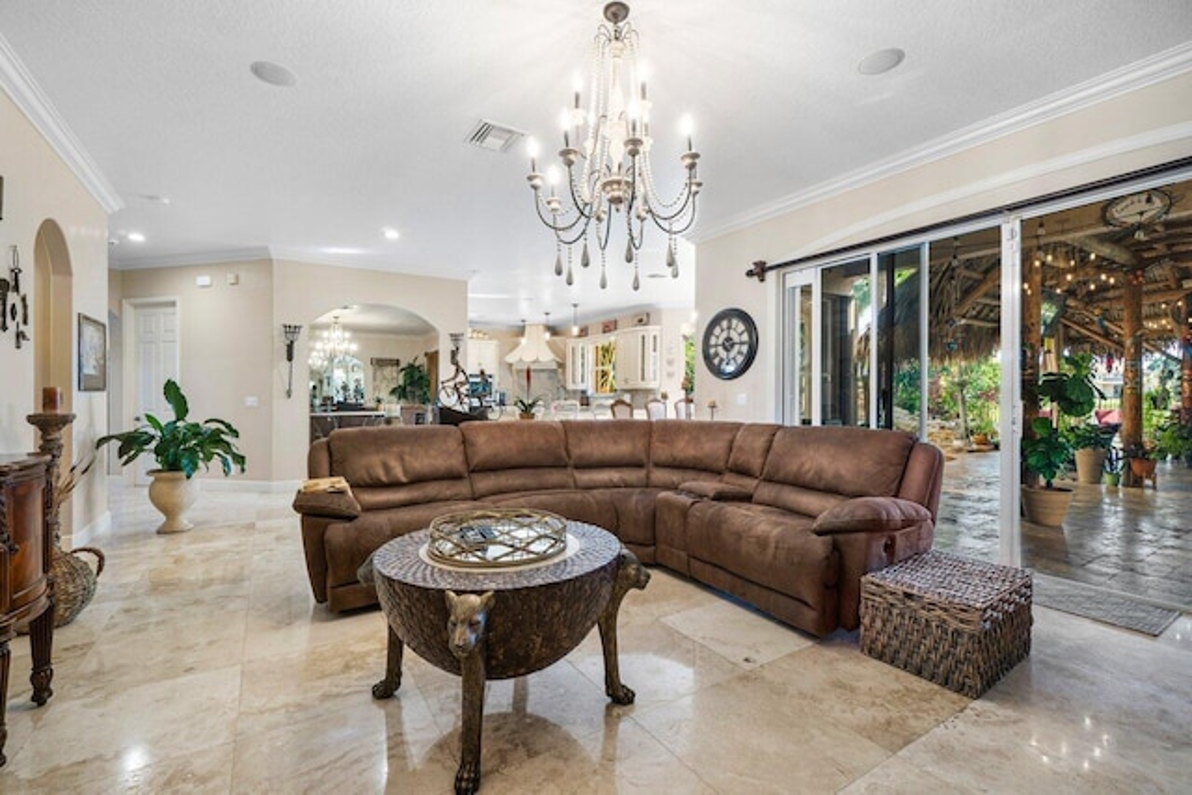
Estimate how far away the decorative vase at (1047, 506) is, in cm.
354.9
